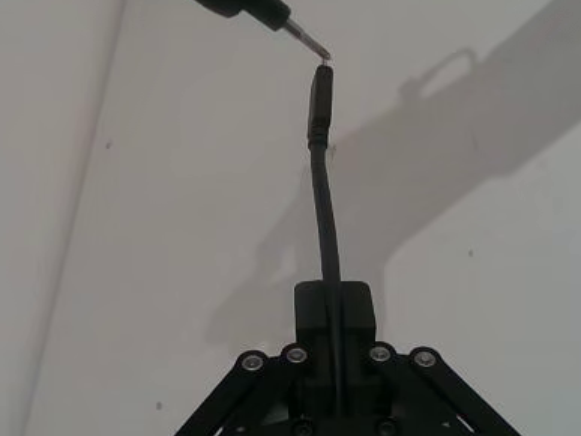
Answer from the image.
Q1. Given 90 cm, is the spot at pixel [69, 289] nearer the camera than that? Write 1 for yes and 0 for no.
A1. 1

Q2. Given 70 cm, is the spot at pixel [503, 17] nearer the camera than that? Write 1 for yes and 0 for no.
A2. 1

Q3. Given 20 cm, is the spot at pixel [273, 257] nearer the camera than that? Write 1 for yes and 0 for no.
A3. 0

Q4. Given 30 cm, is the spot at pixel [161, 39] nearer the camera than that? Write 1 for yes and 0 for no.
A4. 0

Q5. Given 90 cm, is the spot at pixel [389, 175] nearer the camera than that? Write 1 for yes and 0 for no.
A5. 1

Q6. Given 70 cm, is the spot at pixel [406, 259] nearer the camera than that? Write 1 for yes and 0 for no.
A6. 1

